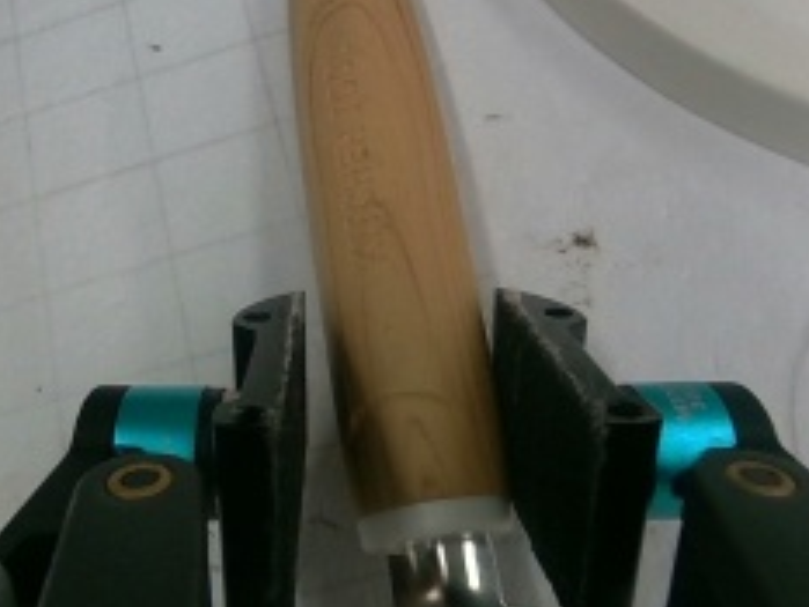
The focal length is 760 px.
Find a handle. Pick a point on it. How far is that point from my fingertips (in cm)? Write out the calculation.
Where the fingertips would meet: at (383, 372), depth ≈ 11.2 cm
Handle: at (390, 251), depth ≈ 9.7 cm
Ahead = object depth - fingertip depth = 9.7 - 11.2 = -1.5 cm
Right of the fingertips ≈ 0.0 cm
Down from the fingertips ≈ -1.6 cm
Total distance = √(ahead² + right² + down²) = √((-1.5)² + 0.0² + (-1.6)²) = 2.2 cm
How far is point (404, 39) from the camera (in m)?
0.118
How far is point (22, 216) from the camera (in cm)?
13.9
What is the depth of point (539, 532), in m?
0.076
